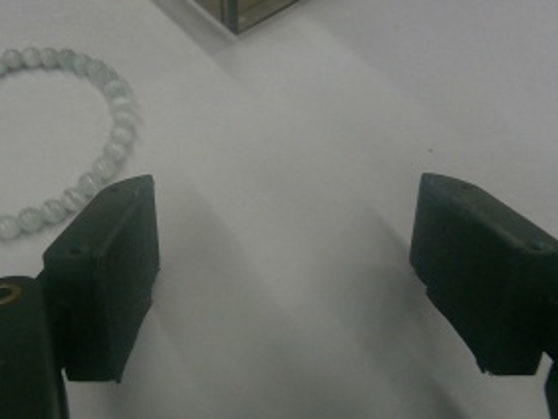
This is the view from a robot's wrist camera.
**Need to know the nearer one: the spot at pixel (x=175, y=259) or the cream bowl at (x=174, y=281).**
I can't tell, because I don't see any cream bowl.

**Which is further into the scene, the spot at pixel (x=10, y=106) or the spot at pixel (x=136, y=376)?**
The spot at pixel (x=10, y=106) sits farther back.

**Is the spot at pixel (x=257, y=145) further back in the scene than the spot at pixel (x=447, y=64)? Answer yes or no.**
no

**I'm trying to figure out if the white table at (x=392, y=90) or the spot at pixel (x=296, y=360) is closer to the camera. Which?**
the spot at pixel (x=296, y=360)

